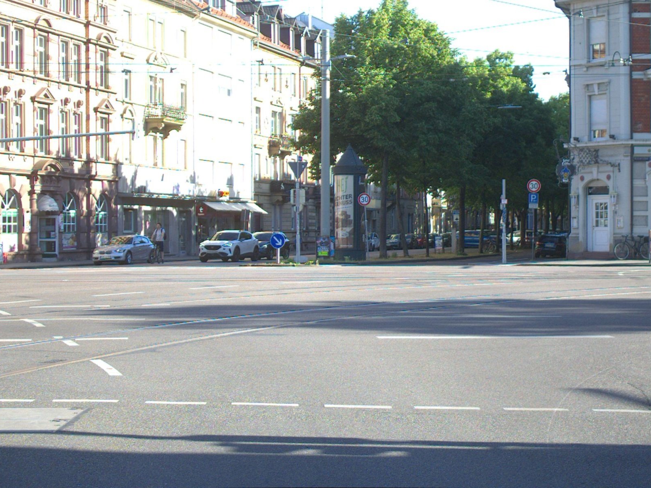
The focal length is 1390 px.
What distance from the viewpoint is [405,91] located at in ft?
223

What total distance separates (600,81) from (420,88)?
474 inches

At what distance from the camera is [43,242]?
222ft

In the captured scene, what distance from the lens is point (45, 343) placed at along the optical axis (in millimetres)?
16096

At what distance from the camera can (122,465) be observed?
8377 mm

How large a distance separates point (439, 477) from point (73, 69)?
65.0 meters

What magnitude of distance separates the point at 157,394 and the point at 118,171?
212ft

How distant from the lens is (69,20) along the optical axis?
70.2 meters

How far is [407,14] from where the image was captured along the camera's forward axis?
70.0 metres

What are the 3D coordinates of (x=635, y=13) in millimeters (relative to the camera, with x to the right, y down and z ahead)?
(12782, -9443, 57430)

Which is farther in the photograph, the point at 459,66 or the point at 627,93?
the point at 459,66

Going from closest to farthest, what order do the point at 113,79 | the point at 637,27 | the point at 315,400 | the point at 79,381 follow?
the point at 315,400 < the point at 79,381 < the point at 637,27 < the point at 113,79

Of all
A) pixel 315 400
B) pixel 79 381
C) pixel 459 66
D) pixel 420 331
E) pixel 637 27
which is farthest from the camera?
pixel 459 66

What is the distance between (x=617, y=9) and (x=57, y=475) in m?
53.2

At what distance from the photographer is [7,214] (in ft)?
210

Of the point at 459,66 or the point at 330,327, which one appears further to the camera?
the point at 459,66

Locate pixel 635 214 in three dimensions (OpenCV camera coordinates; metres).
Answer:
(12.81, -1.23, 57.57)

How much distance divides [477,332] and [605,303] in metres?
5.84

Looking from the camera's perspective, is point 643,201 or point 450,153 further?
point 450,153

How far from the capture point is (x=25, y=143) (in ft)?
216

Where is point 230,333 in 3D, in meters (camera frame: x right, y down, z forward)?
(-1.19, 1.11, 17.36)

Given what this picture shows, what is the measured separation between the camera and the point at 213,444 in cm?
904

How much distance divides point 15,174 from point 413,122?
1992 cm
